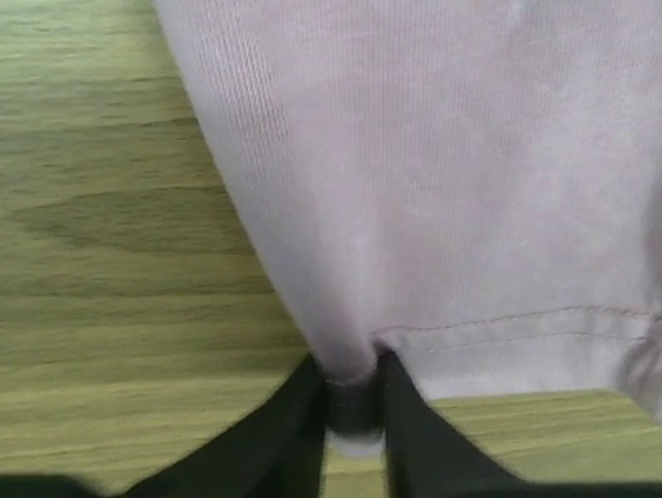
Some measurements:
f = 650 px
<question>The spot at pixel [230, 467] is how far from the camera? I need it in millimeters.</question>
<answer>82 mm.</answer>
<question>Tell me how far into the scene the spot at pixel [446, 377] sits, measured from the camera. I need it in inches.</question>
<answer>5.8 in.</answer>
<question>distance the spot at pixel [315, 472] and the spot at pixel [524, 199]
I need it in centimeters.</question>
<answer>6.3 cm.</answer>
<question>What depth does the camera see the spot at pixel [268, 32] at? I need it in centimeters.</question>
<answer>10.1 cm.</answer>
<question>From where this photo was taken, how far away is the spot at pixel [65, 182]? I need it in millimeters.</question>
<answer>119 mm.</answer>
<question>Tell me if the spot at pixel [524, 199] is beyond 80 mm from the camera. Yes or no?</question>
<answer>Yes.</answer>
